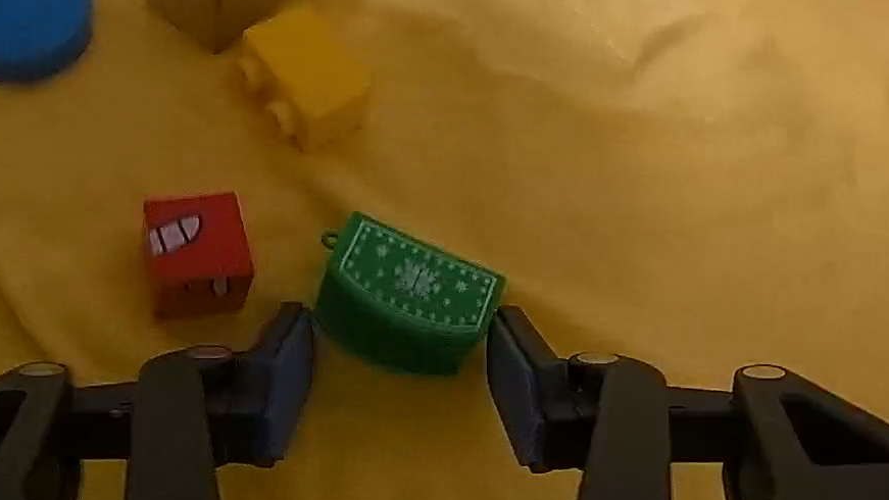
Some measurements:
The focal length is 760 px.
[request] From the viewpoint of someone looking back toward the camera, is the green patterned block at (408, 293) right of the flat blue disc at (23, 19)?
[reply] no
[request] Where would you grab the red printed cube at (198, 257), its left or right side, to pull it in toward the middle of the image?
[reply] right
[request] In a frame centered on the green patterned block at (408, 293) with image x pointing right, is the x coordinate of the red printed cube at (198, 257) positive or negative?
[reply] negative
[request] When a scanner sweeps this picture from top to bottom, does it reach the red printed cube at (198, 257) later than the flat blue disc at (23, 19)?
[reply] yes
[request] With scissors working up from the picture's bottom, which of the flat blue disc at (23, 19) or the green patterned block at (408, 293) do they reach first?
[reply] the green patterned block
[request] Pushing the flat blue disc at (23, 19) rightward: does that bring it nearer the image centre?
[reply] yes
